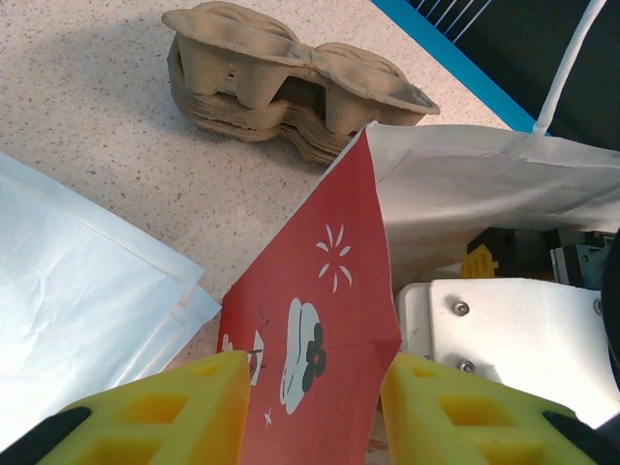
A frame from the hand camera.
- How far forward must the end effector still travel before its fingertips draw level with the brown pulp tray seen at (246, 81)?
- about 221 millimetres
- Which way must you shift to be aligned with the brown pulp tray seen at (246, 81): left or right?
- left
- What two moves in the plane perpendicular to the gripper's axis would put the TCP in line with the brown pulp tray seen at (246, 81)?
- 51 millimetres left; 46 millimetres up
